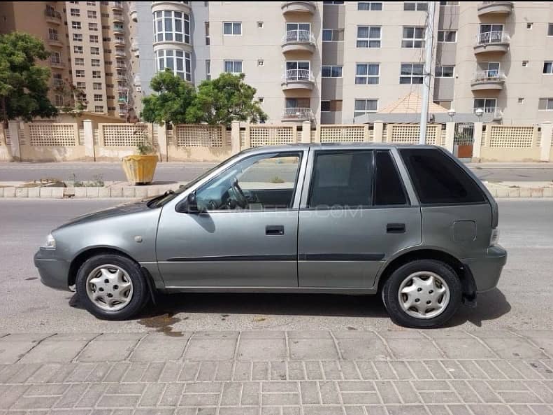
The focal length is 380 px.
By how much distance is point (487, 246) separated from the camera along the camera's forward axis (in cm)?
335

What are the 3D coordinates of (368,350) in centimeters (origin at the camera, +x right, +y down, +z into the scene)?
(73, 113, 297)

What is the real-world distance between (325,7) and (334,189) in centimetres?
3763

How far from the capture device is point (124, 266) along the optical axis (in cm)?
344

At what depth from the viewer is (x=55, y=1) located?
5912 cm

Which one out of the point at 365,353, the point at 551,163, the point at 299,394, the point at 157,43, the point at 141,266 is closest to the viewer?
the point at 299,394

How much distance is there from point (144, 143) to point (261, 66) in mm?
15727

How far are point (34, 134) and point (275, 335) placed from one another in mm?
27906

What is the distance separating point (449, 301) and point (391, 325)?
1.82 feet

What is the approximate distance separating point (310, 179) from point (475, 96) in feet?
127

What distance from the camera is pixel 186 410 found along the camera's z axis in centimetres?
230

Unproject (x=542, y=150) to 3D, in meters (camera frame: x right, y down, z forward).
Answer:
(18.12, -3.86, 25.75)

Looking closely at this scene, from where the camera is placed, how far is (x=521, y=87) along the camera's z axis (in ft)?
115

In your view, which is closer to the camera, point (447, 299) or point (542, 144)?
point (447, 299)

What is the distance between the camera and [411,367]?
2.72 meters

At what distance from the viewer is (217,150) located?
2610 centimetres

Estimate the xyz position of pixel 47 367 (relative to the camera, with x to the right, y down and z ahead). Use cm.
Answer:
(-166, 115, 272)

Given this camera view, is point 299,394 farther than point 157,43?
No

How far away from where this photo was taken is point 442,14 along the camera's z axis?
117 ft

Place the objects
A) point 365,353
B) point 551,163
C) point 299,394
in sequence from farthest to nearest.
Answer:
point 551,163
point 365,353
point 299,394

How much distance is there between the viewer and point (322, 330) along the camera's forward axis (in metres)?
3.38

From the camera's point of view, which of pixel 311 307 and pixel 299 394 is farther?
pixel 311 307

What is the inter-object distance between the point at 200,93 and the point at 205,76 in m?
15.6
